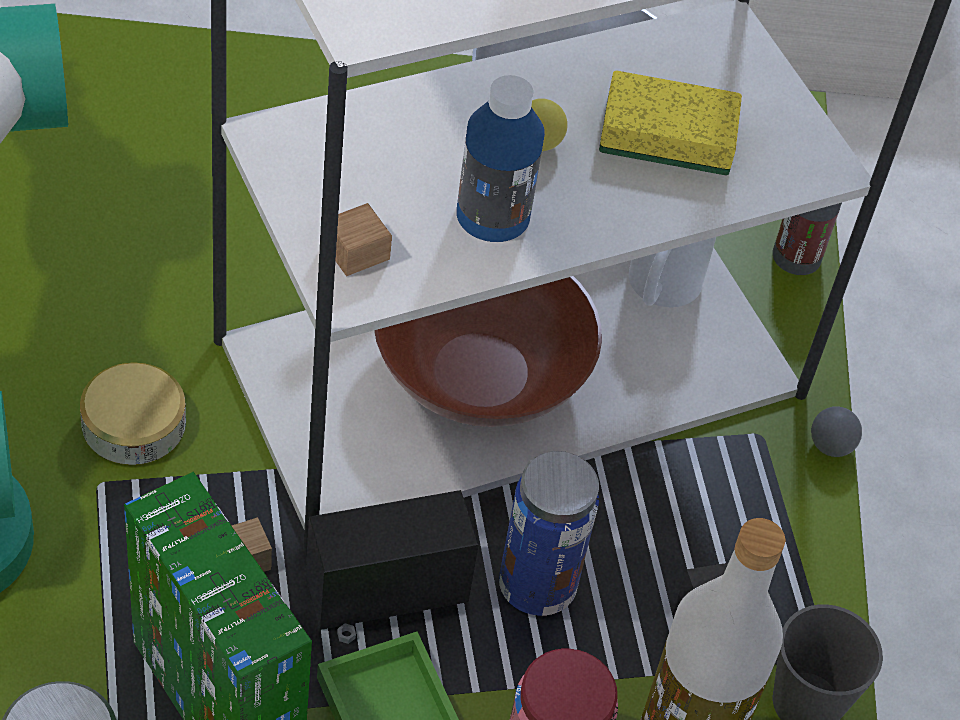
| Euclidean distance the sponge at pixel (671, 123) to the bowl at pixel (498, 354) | 30 cm |
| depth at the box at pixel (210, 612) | 139 cm |
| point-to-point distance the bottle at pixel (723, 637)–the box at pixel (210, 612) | 35 cm |
